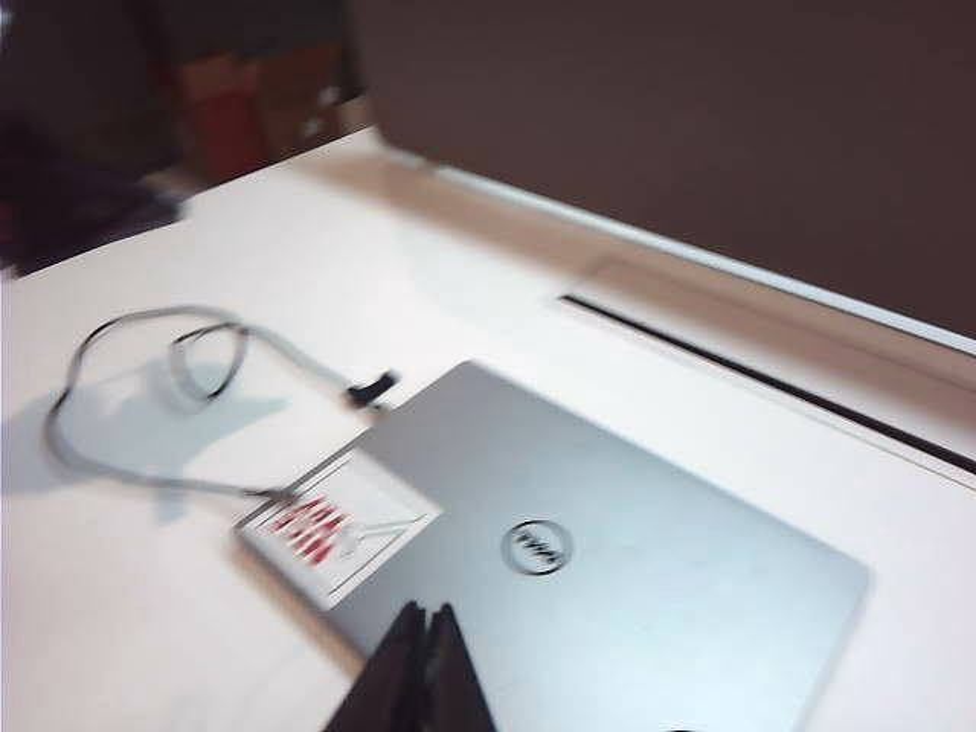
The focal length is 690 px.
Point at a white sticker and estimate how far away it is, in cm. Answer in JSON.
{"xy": [357, 514], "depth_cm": 45.0}
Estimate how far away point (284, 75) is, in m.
2.66
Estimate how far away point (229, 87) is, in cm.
253.4
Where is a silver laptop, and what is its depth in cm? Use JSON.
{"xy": [626, 595], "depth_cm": 39.9}
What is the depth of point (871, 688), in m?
0.37
